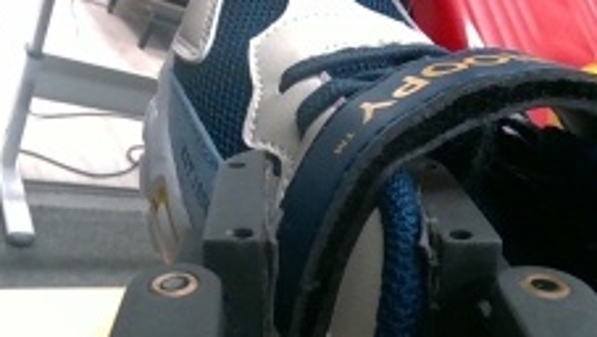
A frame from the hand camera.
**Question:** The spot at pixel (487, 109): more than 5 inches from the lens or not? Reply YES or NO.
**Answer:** NO

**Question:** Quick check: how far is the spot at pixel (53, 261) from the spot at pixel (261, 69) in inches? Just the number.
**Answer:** 59.8

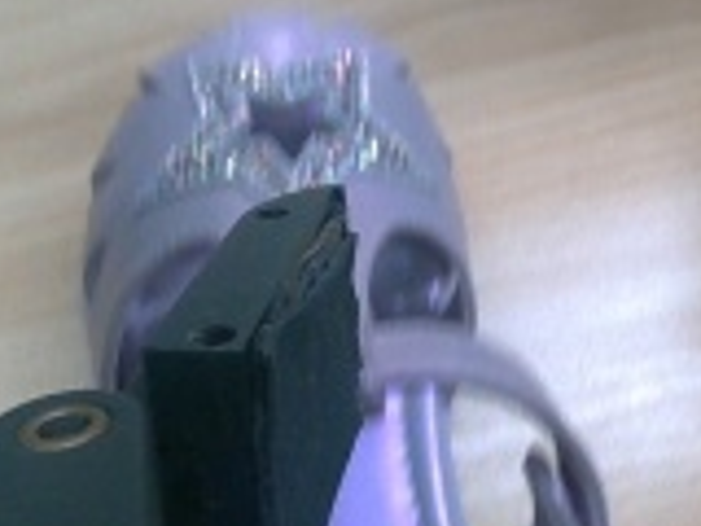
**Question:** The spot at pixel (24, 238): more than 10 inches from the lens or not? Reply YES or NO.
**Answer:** NO

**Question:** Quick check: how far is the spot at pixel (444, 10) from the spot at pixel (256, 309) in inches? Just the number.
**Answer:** 7.0

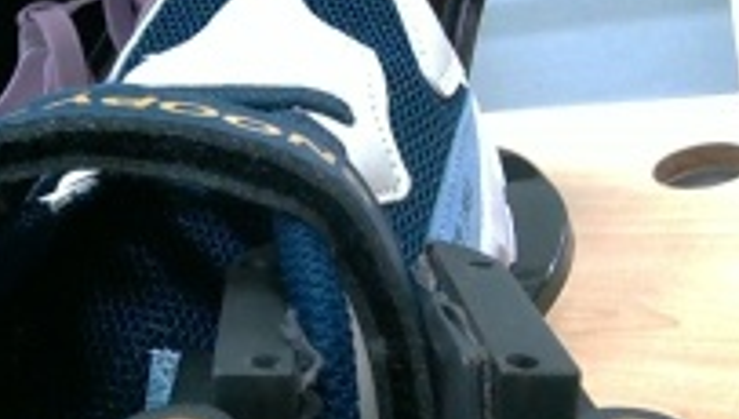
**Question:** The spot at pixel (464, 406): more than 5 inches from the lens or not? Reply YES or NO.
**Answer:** NO

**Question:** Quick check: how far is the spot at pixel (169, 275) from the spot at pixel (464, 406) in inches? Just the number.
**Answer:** 2.0

